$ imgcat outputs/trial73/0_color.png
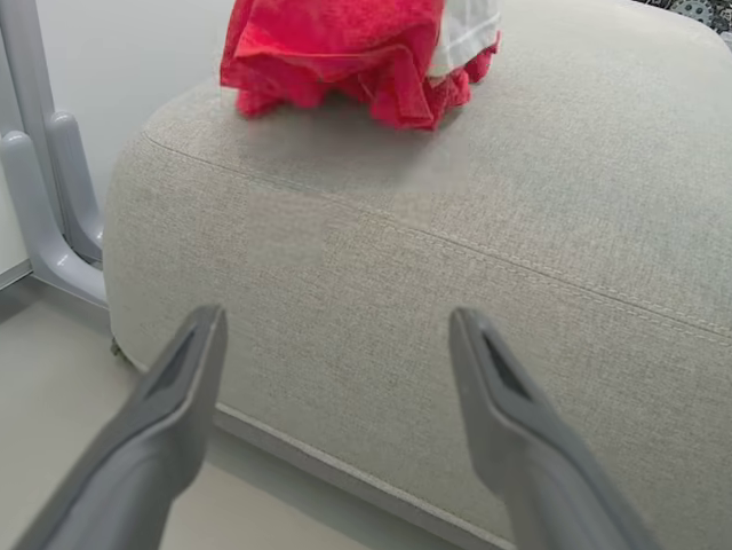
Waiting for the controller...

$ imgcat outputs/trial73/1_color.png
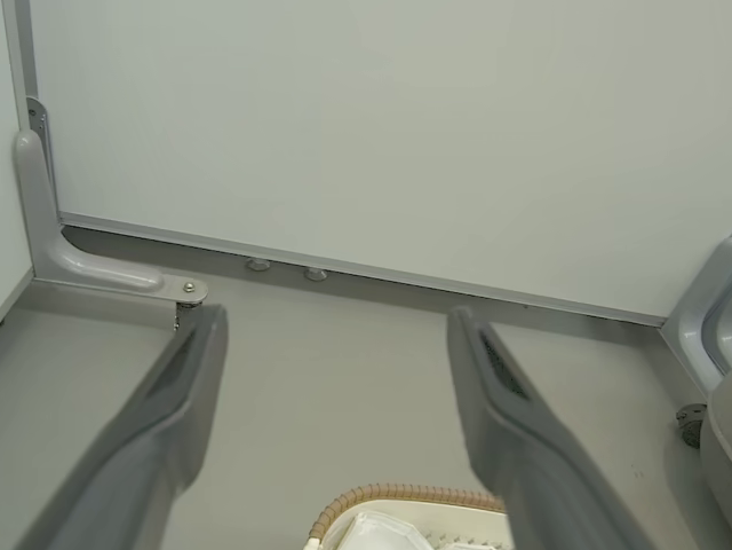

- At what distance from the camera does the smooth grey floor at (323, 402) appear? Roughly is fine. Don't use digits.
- Seventy centimetres
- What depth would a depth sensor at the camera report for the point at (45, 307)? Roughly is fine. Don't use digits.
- Seventy-one centimetres
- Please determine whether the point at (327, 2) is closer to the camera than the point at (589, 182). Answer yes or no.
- Yes
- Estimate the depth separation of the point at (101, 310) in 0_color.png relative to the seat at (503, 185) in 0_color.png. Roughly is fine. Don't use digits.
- Thirty-three centimetres
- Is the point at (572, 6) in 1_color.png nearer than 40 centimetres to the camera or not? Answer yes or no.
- No
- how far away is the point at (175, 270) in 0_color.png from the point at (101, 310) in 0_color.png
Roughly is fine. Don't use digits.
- Thirty-six centimetres
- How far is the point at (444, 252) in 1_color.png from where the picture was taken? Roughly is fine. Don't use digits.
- Eighty-two centimetres
